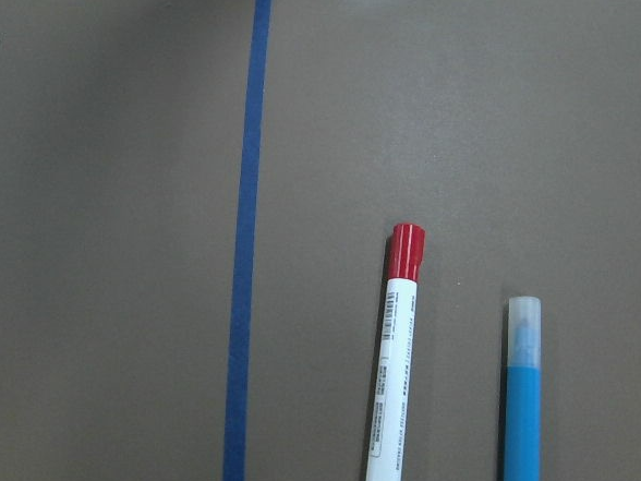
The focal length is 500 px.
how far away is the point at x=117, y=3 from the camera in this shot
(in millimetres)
322 millimetres.

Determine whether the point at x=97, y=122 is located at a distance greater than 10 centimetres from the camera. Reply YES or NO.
YES.

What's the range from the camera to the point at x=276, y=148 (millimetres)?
291 millimetres.

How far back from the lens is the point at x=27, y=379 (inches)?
9.5 inches.

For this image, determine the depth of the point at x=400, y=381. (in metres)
0.237 metres.

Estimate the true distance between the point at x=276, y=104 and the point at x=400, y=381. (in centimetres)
17.4 centimetres.

